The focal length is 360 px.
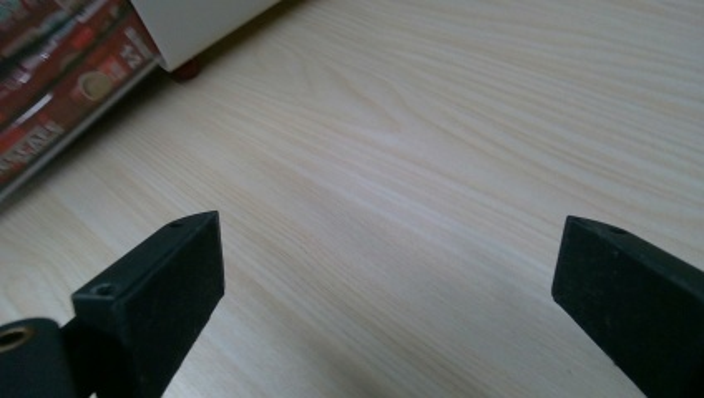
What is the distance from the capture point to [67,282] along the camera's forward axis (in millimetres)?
153

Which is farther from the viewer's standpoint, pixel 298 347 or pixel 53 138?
pixel 53 138

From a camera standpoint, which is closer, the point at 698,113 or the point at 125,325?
the point at 125,325

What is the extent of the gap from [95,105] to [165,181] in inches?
2.10

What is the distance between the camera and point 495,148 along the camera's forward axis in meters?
0.180

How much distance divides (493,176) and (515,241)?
0.110ft

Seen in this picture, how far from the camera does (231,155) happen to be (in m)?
0.186

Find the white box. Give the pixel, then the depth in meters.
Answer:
(203, 20), 0.198 meters

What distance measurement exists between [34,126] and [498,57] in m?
0.246

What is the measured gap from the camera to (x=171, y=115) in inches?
8.03

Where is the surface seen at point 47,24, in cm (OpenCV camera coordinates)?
(-12.8, -7.4, 15.1)

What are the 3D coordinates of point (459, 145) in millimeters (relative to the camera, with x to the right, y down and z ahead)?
(54, -27, 182)

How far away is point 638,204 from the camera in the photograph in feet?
0.527

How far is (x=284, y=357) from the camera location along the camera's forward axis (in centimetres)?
13.4

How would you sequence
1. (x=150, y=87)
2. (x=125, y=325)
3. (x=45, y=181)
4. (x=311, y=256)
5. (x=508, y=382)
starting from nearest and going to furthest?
1. (x=125, y=325)
2. (x=508, y=382)
3. (x=311, y=256)
4. (x=45, y=181)
5. (x=150, y=87)

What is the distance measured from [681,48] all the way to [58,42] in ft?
1.074

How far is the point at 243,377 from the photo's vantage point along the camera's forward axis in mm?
131

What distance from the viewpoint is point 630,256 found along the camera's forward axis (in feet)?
0.226
